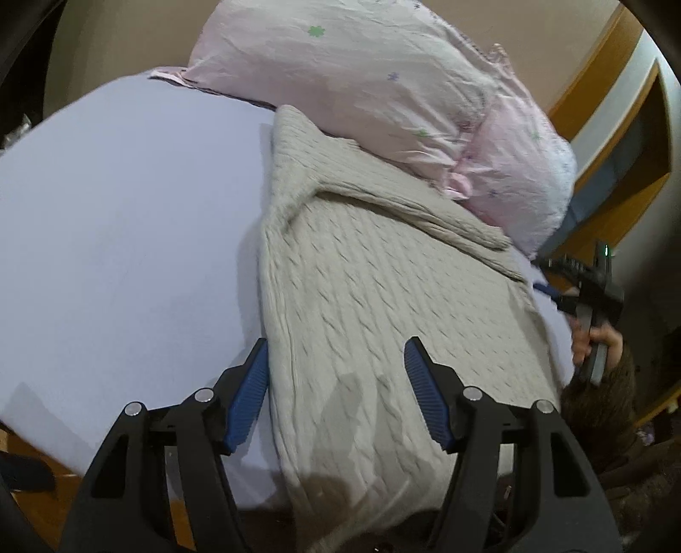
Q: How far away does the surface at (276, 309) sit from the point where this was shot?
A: About 121 mm from the camera.
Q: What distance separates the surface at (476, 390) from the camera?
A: The camera is 72 mm from the surface at (476, 390).
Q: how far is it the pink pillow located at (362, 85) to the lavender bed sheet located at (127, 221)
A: Best guess: 349 mm.
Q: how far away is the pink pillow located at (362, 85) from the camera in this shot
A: About 307 mm from the camera.
